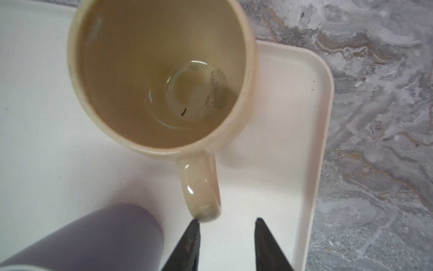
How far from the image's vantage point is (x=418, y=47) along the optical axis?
0.506ft

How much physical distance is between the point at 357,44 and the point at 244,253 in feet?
0.734

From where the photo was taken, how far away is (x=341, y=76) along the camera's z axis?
0.525 ft

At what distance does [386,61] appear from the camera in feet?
0.514

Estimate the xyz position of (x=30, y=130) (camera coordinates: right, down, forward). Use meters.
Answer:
(-0.183, -0.005, 0.178)

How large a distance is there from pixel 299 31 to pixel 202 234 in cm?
21.0

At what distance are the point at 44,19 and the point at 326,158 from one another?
0.306 m

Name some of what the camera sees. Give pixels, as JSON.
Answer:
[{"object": "beige-yellow mug", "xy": [161, 71]}]

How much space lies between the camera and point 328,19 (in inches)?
6.26

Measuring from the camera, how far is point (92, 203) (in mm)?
177

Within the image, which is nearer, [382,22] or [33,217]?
[382,22]

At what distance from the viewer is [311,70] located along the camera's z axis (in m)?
0.156

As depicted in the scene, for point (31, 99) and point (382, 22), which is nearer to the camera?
point (382, 22)

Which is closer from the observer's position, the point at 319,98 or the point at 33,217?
the point at 319,98

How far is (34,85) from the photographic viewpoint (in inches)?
6.92

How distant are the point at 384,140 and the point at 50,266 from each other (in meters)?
0.265

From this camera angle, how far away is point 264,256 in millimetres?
69

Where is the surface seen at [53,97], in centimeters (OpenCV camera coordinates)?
(-15.9, -3.5, 17.5)
